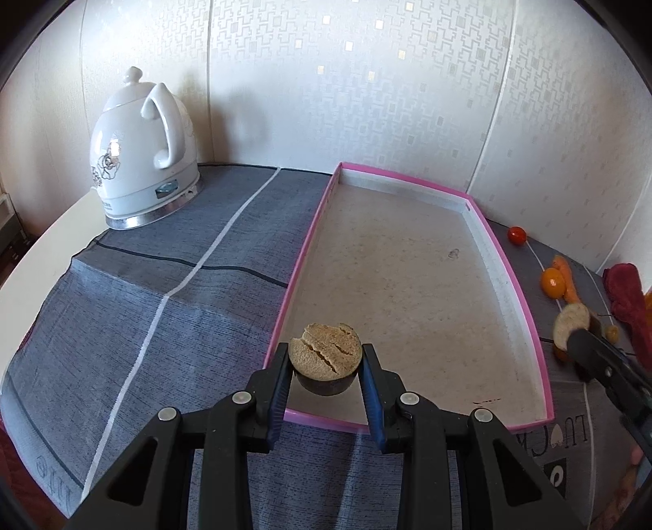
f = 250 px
- please estimate depth for point (x=429, y=305)
- 187 mm
- the depth at point (x=428, y=204)?
- 306 mm
- Please report the distance between the lens and point (x=188, y=441).
- 61 mm
